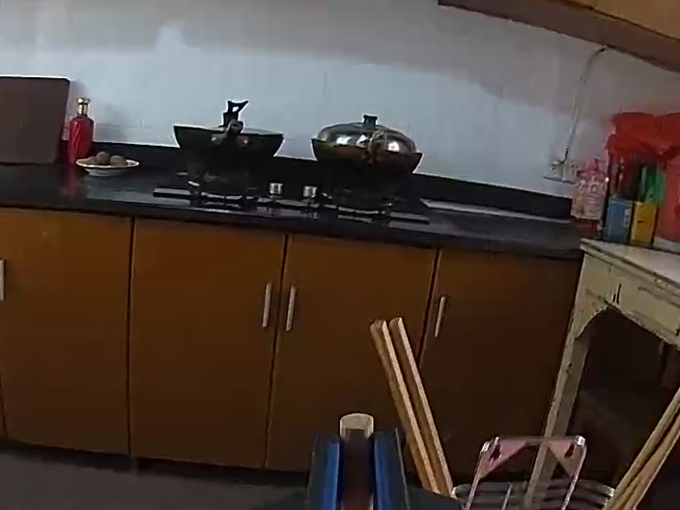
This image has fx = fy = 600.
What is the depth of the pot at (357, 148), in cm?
163.0
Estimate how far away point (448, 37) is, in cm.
185.1
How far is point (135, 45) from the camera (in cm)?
170.6
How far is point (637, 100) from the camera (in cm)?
200.3
